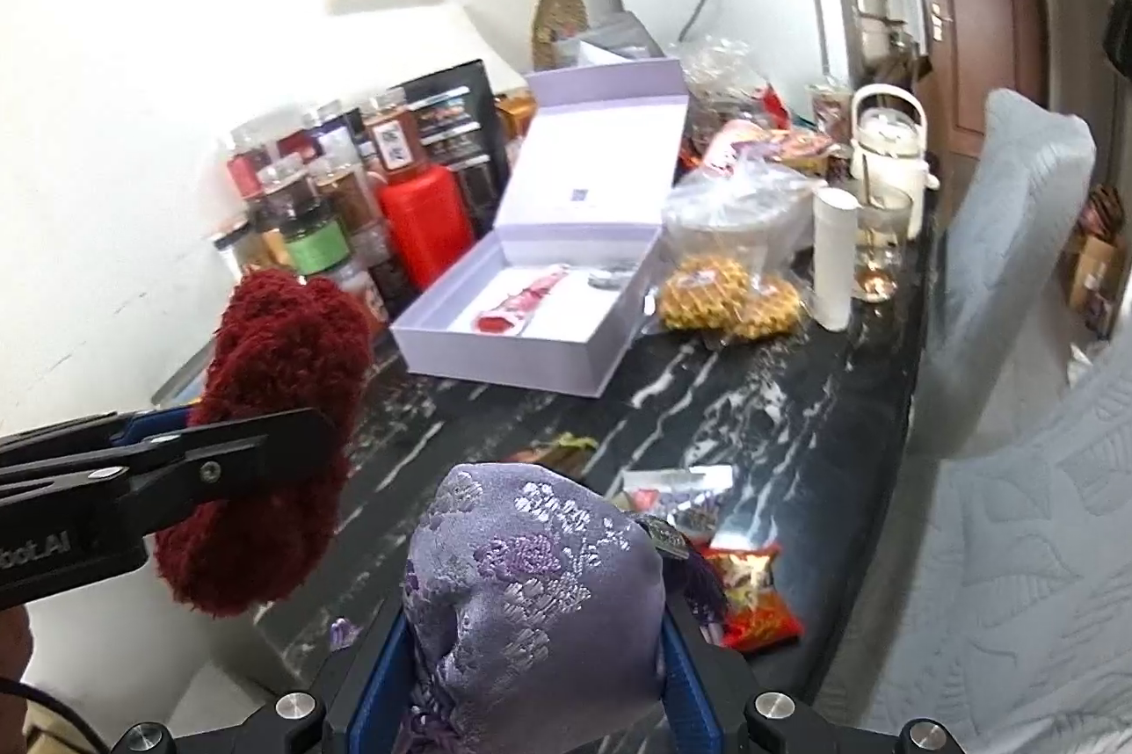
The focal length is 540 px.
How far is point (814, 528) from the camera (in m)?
0.326
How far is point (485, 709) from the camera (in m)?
0.091
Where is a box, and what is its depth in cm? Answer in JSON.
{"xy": [592, 178], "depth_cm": 58.9}
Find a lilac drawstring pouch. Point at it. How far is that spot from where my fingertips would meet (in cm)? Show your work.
Where the fingertips would meet: pixel (540, 605), depth: about 12.9 cm
Lilac drawstring pouch: pixel (534, 591), depth: about 9.1 cm
Ahead = object depth - fingertip depth = 9.1 - 12.9 = -3.8 cm
Right of the fingertips: about -0.1 cm
Down from the fingertips: about -1.3 cm
Distance = sqrt(ahead^2 + right^2 + down^2) = sqrt((-3.8)^2 + (-0.1)^2 + (-1.3)^2) = 4.0 cm
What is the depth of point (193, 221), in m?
0.562
